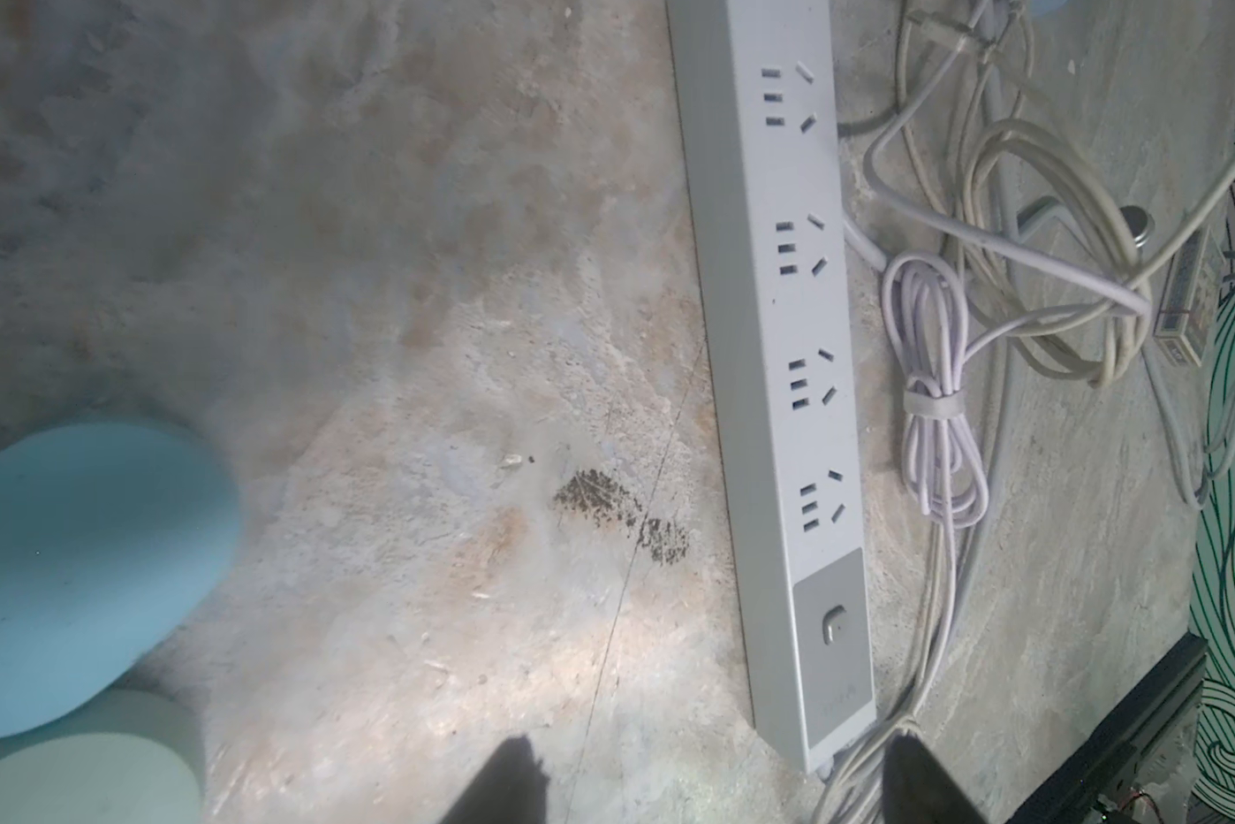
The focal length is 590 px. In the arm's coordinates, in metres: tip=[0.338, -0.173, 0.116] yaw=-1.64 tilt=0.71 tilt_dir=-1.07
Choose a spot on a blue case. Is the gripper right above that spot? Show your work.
Blue case: pixel (44, 580)
Going straight down, the gripper lands at: (502, 566)
Offset right in the picture: about -0.090 m
Offset up in the picture: about 0.023 m (as if seen from straight overhead; perspective puts the point's pixel below the landing spot)
Picture right, in the arm's axes = (cos(yaw), sin(yaw)) = (cos(-1.64), sin(-1.64)) = (-0.069, -0.998)
Picture up, in the arm's axes = (-sin(yaw), cos(yaw)) = (0.998, -0.069)
Move = offset right * picture right + offset up * picture up = -0.090 * (-0.069, -0.998) + 0.023 * (0.998, -0.069) = (0.029, 0.088) m
Target = tip + move = (0.338, -0.173) + (0.029, 0.088) = (0.367, -0.085) m
Distance to move = sqrt(0.029^2 + 0.088^2) = 0.093 m
Lined up (within 0.02 m)? 0.093 >= 0.02, so no
